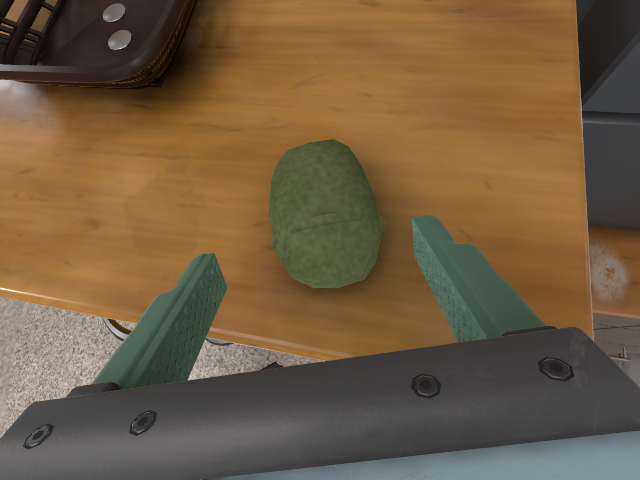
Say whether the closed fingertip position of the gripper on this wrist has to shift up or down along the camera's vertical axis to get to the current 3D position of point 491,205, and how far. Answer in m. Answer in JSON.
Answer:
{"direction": "up", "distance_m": 0.029}

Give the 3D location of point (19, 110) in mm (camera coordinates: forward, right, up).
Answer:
(313, -282, 121)

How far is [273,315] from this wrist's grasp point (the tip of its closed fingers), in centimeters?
8.4

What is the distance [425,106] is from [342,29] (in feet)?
0.35

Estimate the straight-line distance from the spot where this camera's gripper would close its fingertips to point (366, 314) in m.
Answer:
0.08

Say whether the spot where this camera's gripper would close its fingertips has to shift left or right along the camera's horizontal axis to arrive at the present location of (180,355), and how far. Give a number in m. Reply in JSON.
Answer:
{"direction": "left", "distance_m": 0.044}

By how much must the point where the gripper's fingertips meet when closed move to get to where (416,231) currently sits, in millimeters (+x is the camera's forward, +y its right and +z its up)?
(-16, 42, 10)

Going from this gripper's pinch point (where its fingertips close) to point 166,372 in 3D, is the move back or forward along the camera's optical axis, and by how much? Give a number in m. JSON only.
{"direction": "back", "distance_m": 0.051}

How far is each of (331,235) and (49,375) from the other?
76.74 inches

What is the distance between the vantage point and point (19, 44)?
1.038ft

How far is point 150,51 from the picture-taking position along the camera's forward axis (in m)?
0.23

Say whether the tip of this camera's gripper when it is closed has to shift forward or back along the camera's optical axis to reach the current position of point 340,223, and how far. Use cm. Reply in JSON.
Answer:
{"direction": "forward", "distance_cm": 2.1}

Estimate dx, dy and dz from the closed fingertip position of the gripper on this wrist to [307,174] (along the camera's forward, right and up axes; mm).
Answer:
(33, -5, 43)

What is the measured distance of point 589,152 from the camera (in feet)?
1.29

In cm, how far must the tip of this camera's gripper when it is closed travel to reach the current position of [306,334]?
8.1

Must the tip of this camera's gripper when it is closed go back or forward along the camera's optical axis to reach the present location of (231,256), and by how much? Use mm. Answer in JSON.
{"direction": "forward", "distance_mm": 84}

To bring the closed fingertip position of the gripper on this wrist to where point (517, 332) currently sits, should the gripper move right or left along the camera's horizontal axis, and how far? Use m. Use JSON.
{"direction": "right", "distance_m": 0.047}

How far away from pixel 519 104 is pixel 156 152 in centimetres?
28.1

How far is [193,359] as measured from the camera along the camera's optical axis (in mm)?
118

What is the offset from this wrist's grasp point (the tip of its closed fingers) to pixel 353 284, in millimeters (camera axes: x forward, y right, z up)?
(65, 24, -23)
